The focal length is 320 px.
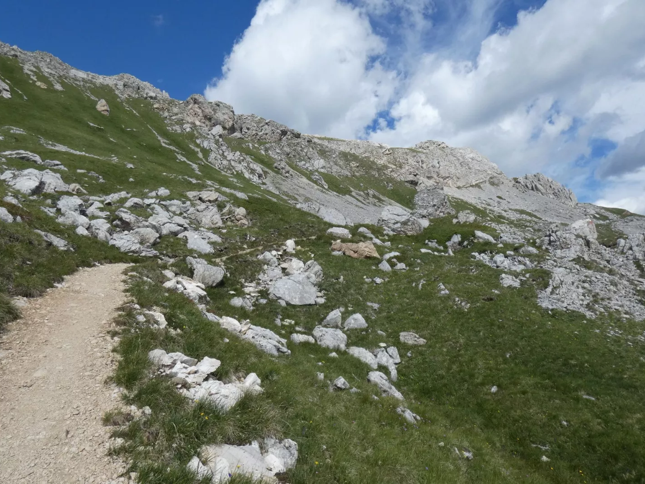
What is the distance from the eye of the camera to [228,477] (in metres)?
6.64

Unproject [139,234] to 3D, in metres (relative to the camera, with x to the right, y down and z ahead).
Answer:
(-17.58, -0.68, 30.26)

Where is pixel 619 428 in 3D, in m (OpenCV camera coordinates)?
(14.24, 8.95, 15.27)

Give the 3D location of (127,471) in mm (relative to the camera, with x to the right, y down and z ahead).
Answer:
(-3895, 4580, 6294)

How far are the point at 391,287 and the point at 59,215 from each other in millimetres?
30480

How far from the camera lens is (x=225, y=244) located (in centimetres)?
3641

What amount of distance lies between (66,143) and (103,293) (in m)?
82.0

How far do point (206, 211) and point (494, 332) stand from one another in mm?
37730

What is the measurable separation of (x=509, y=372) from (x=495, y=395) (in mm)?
2306

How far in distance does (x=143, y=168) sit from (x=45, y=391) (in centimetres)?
7236

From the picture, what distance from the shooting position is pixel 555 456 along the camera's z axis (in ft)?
47.8

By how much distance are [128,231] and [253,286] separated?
49.6 feet

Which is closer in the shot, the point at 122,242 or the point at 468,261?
the point at 122,242

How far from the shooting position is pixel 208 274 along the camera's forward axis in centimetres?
2592

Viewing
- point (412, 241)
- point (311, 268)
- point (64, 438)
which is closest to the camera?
point (64, 438)

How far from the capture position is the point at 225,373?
1075 centimetres

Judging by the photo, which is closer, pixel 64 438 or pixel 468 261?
pixel 64 438

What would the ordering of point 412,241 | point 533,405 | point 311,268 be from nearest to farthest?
1. point 533,405
2. point 311,268
3. point 412,241

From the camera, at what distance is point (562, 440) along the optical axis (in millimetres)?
15249

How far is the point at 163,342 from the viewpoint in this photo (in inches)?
447

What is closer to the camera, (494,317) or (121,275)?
(121,275)

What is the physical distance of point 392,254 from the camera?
125 ft

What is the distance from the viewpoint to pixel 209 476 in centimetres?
643
